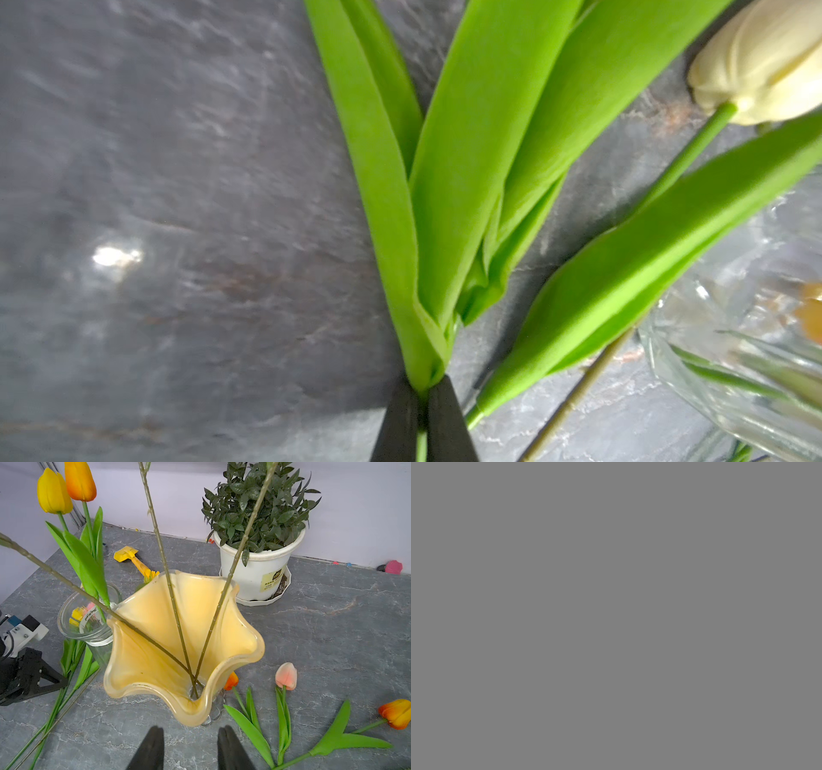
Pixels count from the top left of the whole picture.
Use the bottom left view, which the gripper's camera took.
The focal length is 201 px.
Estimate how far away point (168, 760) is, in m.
0.33
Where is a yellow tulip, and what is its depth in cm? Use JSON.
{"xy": [54, 490], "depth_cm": 23.3}
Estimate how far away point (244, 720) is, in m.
0.32
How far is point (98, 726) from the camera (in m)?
0.37
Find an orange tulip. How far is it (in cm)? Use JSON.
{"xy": [80, 477], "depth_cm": 22.5}
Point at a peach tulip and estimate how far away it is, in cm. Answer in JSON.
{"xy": [286, 676], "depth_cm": 34.2}
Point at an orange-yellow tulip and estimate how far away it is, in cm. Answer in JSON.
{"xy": [398, 713], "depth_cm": 29.2}
